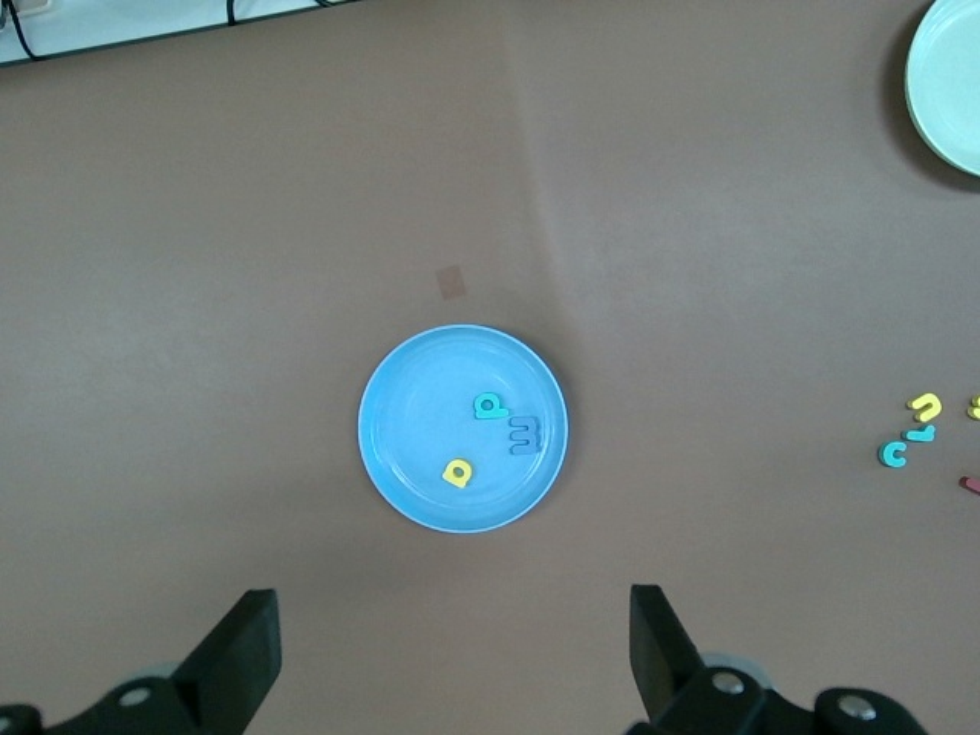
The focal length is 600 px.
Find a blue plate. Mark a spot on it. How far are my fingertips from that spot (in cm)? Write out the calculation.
Where the fingertips would meet: at (457, 598), depth: about 16.4 cm
Blue plate: at (464, 417), depth: about 57.8 cm
Ahead = object depth - fingertip depth = 57.8 - 16.4 = 41.4 cm
Right of the fingertips: about -1.9 cm
Down from the fingertips: about -2.0 cm
Total distance = sqrt(ahead^2 + right^2 + down^2) = sqrt(41.4^2 + (-1.9)^2 + (-2.0)^2) = 41.5 cm
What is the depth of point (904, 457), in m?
0.571
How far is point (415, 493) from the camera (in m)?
0.578
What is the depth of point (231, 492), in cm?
59.2
